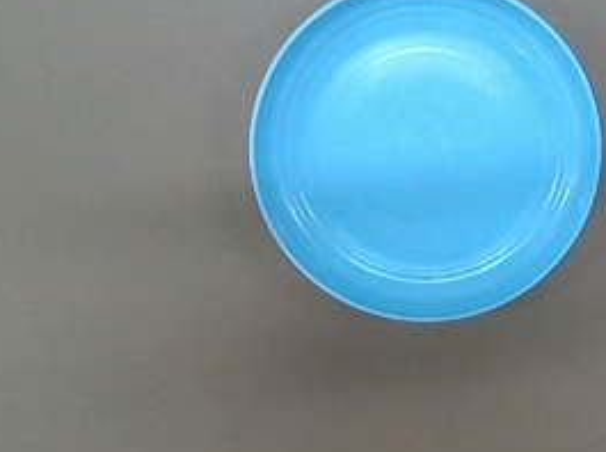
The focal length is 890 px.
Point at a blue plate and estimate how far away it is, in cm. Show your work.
Pixel: (426, 124)
Opposite edges: (250, 148), (600, 148)
Span in the image = 600 - 250 = 350 px
Physical span ~ 19.6 cm
Depth = focal length * physical span / span in the image = 890 * 19.6 / 350 = 49.8 cm
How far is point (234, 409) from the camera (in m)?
0.56
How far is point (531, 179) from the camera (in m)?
0.52
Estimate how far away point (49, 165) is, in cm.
51.9
